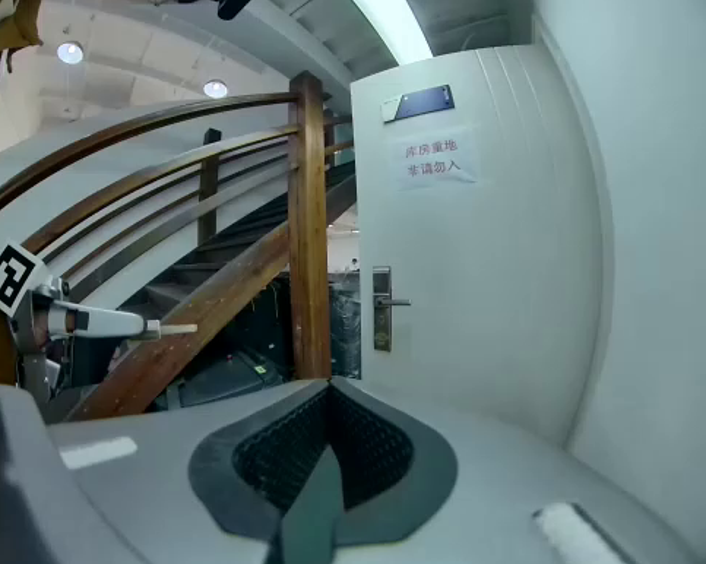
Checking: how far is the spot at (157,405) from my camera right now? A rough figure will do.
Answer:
Approximately 0.56m.
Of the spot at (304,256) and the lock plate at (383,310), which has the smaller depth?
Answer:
The closer one is the lock plate at (383,310).
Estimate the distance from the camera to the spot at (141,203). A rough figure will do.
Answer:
Somewhere near 1.29m.
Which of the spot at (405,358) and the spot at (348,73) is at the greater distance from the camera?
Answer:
The spot at (348,73) sits farther back.
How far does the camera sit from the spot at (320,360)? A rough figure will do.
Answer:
Depth: 1.14m.
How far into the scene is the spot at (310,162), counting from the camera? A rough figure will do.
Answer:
Maybe 1.03m.
